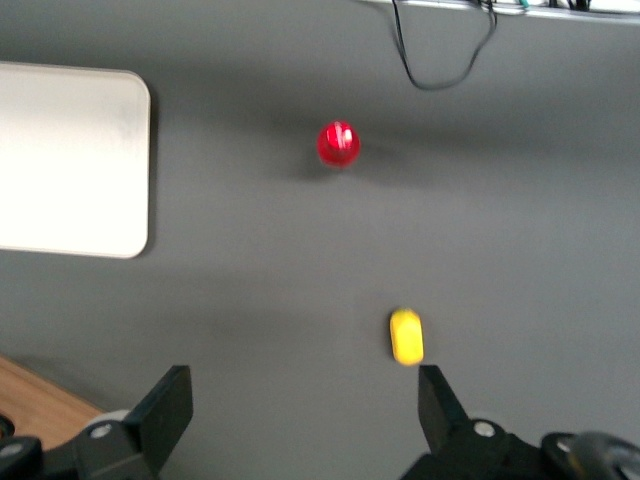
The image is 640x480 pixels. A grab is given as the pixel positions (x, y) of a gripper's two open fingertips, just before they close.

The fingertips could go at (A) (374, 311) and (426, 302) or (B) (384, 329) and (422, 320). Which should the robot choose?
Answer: B

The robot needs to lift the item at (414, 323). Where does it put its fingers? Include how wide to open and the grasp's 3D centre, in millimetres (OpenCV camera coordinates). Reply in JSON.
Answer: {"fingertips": [[383, 336], [424, 331]], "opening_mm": 63, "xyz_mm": [120, 142, 583]}

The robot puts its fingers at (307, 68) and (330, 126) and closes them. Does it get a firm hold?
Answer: No

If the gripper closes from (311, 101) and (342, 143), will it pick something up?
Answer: No

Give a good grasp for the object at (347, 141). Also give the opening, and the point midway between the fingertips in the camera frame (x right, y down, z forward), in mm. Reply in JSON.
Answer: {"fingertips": [[312, 141], [362, 151]], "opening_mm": 54, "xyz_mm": [13, -100, 411]}

